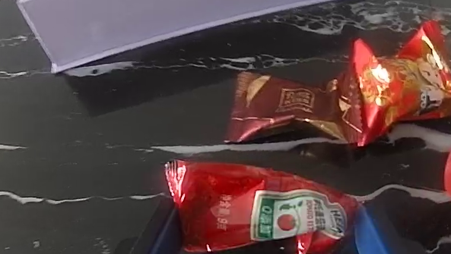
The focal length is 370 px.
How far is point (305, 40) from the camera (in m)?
0.218
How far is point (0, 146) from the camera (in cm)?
17.6
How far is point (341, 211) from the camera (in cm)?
11.4
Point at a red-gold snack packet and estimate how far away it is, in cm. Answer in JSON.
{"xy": [228, 206], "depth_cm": 10.7}
